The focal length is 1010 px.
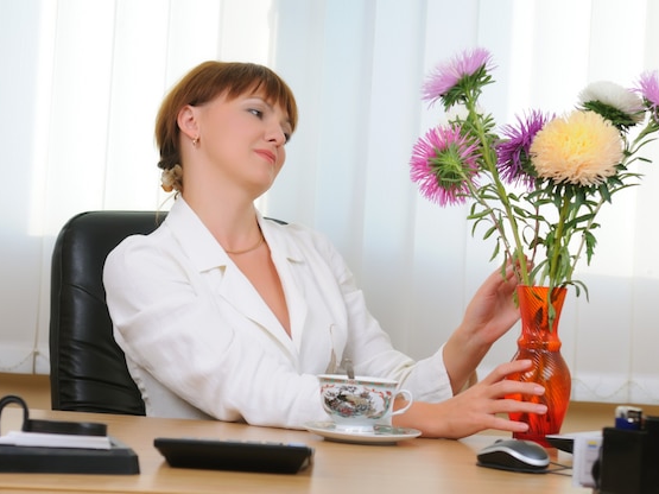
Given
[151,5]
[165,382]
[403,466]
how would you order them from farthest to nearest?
[151,5] > [165,382] > [403,466]

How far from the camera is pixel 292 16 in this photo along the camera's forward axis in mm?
2299

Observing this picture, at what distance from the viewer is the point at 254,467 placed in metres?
0.94

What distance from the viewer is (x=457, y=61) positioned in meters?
1.42

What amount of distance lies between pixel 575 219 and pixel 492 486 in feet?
1.55

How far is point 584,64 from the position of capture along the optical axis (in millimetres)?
2362

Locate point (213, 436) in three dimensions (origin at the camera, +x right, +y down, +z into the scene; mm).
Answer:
(-142, 231, 1232)

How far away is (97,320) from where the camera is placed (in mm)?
1744

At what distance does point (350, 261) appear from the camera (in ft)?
7.47

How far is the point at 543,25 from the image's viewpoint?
235 cm

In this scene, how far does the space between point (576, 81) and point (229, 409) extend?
1309 millimetres

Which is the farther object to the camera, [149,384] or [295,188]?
[295,188]

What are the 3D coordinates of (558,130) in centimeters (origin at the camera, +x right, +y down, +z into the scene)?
(29, -15, 128)

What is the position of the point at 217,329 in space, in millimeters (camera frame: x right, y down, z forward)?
(-166, 123, 1503)

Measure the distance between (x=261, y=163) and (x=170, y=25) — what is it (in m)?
0.60

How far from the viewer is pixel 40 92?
2.24m

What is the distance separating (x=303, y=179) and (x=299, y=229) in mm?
274

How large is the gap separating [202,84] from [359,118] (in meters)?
0.50

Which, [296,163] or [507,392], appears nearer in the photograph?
[507,392]

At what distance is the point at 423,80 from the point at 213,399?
1.08m

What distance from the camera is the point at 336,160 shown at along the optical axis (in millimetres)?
2291

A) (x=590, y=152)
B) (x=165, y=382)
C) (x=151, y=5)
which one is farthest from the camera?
(x=151, y=5)
